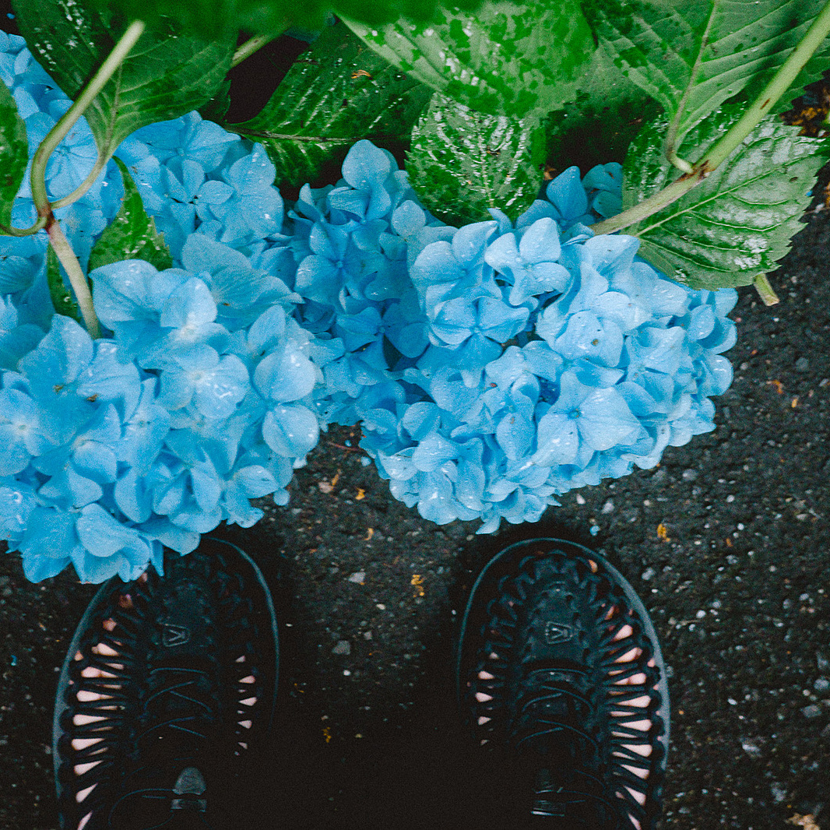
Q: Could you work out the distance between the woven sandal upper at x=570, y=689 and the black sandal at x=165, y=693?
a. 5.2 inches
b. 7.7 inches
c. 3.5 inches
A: b
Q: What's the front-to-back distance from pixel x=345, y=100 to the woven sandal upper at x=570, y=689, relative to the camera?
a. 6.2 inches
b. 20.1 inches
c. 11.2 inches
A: a
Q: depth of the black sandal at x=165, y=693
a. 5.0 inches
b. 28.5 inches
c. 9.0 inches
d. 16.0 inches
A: d
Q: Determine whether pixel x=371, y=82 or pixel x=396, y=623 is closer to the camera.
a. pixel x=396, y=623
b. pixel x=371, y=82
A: b
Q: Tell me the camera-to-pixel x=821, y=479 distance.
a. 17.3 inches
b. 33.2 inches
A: a
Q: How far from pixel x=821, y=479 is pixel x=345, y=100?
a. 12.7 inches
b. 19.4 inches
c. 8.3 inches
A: a
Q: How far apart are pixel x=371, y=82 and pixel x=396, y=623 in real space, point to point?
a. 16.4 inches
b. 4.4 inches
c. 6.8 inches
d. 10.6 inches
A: d
